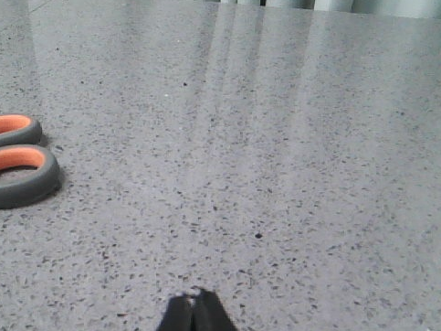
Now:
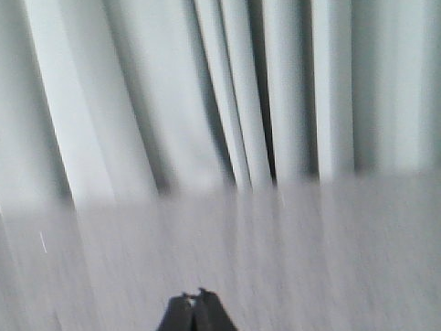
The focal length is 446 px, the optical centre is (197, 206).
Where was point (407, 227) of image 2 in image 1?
[397, 68]
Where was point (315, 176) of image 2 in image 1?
[309, 2]
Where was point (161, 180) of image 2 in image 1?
out of view
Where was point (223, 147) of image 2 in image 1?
out of view
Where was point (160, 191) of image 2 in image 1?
out of view
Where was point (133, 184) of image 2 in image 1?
out of view
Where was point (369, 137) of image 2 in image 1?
out of view
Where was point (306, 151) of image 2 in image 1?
out of view
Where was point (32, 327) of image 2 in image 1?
out of view
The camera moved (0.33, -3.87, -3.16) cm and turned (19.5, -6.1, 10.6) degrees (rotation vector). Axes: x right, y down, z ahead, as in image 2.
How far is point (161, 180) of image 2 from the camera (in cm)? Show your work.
Match in image 1: out of view, so can't triangulate
Estimated depth ≈ 67.0 cm
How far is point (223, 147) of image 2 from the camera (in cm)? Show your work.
Match in image 1: out of view, so can't triangulate
Estimated depth ≈ 63.2 cm
